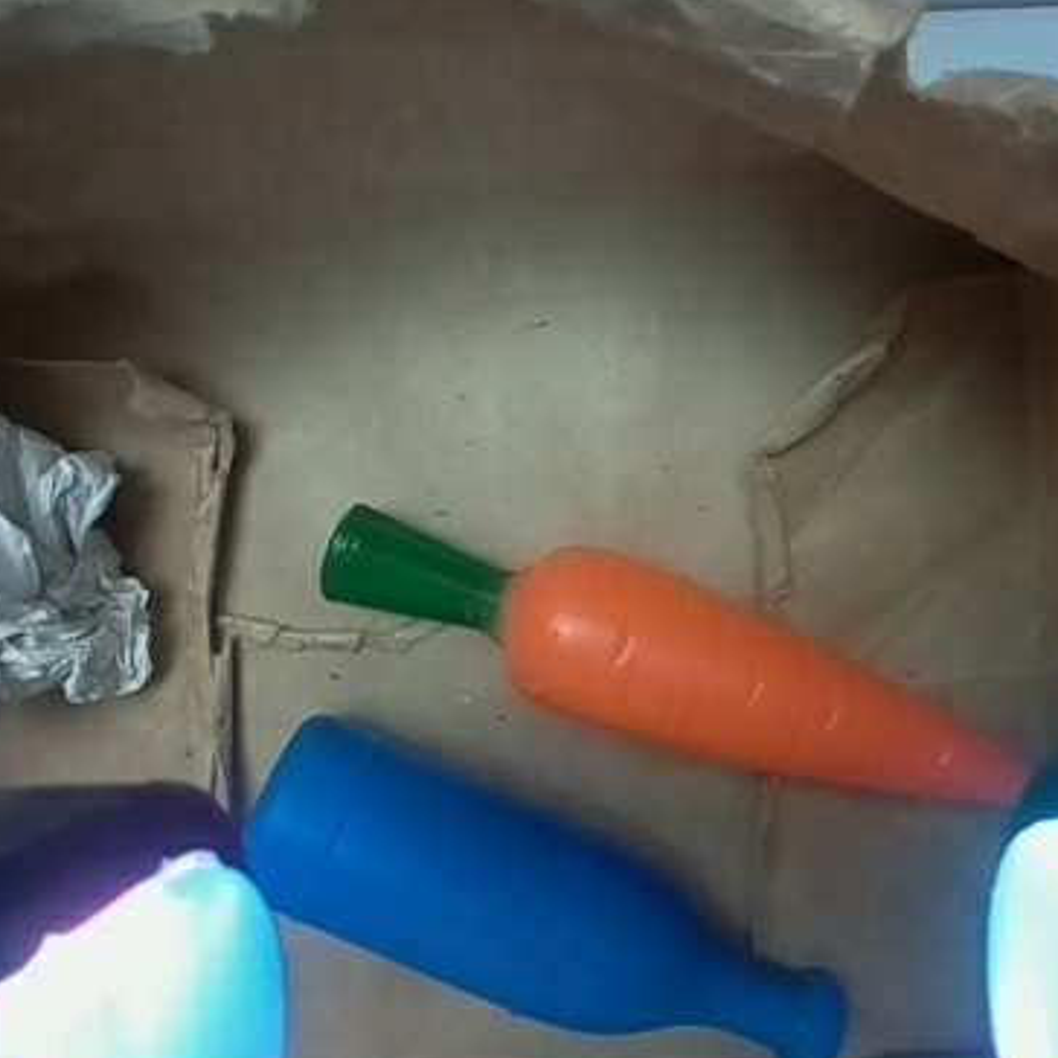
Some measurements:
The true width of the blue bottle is 3.2 cm.
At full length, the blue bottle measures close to 11.2 cm.
